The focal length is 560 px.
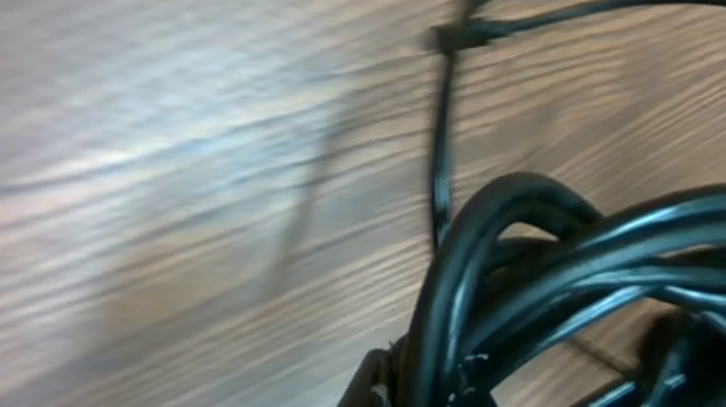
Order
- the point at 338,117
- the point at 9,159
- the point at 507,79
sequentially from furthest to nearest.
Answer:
the point at 507,79 > the point at 338,117 > the point at 9,159

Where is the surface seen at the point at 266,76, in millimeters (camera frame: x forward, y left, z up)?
(255, 42, 57)

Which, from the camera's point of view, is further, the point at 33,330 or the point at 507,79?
the point at 507,79

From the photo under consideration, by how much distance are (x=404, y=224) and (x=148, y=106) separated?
0.124 m

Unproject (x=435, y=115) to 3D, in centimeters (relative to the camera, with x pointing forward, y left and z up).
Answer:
(27.6, -3.7, 4.4)

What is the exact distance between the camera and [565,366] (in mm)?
292

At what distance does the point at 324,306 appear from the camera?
259mm

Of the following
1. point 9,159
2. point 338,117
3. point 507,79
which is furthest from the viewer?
point 507,79

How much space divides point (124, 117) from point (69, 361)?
0.323ft

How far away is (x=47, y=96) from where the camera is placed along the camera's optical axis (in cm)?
23.3

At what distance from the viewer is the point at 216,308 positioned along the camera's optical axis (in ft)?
0.809

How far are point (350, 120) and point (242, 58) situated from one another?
0.055 m

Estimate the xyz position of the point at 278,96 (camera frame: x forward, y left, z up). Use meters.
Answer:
(0.256, 0.037, 0.048)

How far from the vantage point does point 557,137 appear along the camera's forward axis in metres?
0.295

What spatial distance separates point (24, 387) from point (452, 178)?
7.76 inches

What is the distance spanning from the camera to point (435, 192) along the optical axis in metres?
0.275

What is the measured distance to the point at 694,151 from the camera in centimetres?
32.2

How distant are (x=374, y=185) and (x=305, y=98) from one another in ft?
0.168

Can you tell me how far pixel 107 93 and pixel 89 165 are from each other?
30 millimetres

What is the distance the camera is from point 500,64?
287 mm

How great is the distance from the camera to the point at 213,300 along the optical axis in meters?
0.246

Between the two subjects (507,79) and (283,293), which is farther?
(507,79)

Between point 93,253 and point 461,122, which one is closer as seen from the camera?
point 93,253
